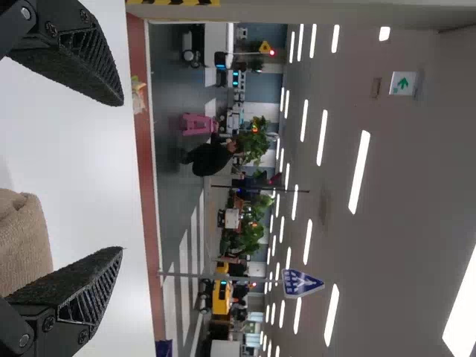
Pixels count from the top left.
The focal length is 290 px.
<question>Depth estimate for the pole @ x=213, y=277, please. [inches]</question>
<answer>141.9in</answer>
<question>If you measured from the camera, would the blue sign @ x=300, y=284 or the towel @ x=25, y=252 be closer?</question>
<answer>the towel</answer>
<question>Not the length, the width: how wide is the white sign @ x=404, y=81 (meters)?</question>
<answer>0.240m</answer>
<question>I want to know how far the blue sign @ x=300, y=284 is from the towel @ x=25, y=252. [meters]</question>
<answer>3.585m</answer>
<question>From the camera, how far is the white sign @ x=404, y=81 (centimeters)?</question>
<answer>286.5cm</answer>
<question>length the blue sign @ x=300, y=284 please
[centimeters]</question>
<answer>48.9cm</answer>
